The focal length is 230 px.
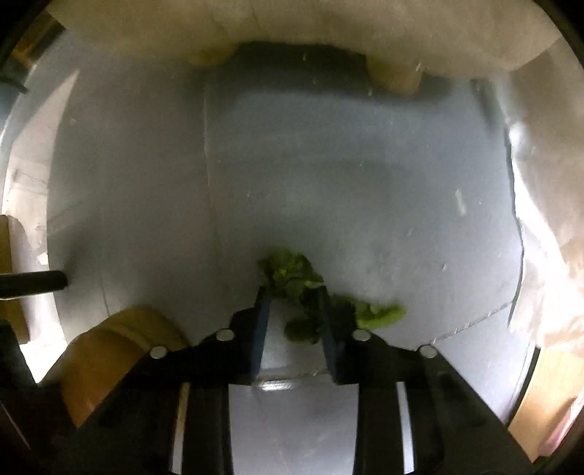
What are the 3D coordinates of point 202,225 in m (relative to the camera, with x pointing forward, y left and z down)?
(0.114, 0.049, -0.006)

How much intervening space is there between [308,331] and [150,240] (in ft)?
0.342

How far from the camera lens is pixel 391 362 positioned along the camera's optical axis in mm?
59

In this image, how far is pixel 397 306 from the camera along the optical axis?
0.115 metres

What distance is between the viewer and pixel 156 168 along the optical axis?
4.43 inches

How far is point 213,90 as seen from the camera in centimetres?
11.2

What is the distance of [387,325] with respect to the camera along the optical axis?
112 mm

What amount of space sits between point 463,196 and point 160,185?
186 millimetres

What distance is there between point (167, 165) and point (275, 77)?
0.084 metres

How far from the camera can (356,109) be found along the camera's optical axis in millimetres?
113

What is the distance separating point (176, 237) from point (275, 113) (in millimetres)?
89

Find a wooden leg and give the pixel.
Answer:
(109,350)

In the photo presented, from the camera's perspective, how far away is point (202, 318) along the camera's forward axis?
0.115 meters

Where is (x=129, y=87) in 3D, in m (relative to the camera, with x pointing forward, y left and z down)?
(0.111, 0.129, -0.118)

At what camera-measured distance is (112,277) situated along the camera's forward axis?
113mm

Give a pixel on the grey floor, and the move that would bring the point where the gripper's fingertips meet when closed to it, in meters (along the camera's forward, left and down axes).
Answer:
(328,164), offset (-0.015, -0.018, -0.075)
